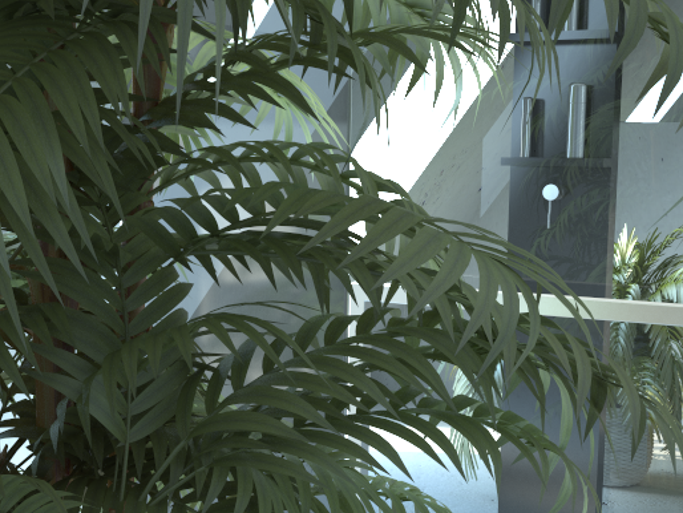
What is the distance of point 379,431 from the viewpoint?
212cm

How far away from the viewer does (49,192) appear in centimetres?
66

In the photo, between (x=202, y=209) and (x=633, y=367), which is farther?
(x=633, y=367)

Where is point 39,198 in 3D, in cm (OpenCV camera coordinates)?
(-18, -4, 71)

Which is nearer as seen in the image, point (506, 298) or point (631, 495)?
point (506, 298)

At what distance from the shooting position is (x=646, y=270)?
1.89 meters

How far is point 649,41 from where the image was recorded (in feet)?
6.11

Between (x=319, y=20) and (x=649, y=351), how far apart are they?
46.8 inches

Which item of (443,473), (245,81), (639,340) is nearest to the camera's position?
(245,81)

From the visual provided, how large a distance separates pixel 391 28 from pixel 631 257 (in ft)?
3.39

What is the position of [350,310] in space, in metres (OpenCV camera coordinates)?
(0.01, 0.09, 1.99)

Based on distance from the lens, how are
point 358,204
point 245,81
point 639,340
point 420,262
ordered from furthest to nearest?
point 639,340 > point 245,81 > point 358,204 > point 420,262

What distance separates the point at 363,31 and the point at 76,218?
0.30 metres

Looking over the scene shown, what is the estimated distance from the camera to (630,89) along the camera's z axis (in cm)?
188

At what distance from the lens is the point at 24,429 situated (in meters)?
0.92

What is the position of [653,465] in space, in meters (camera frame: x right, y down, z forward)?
(0.50, 0.34, 1.90)

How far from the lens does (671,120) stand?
186 centimetres

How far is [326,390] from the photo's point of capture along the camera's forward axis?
818 mm

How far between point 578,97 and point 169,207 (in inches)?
48.0

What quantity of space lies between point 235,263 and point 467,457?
571 millimetres

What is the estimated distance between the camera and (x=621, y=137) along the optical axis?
1.89 meters

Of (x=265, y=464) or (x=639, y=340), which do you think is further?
(x=639, y=340)

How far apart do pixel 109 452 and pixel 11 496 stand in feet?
0.53
